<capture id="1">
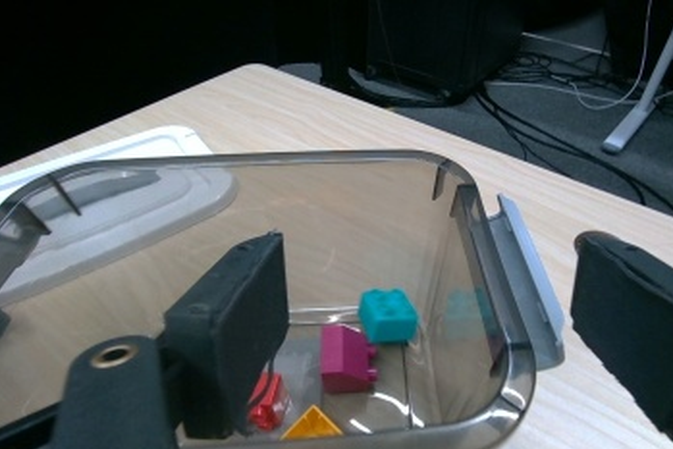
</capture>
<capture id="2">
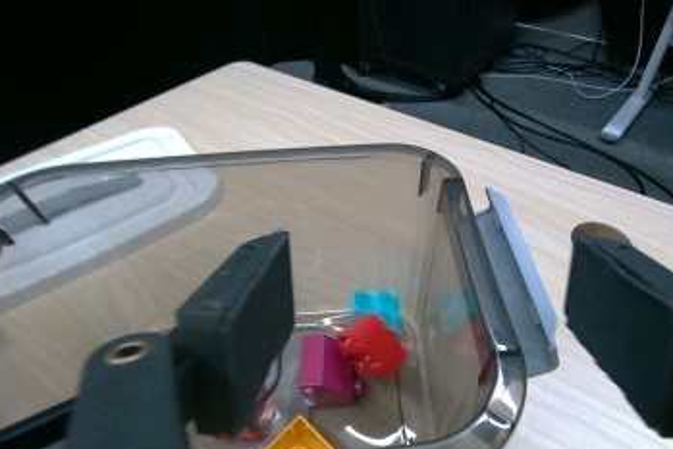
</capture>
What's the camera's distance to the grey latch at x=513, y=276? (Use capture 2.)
176 mm.

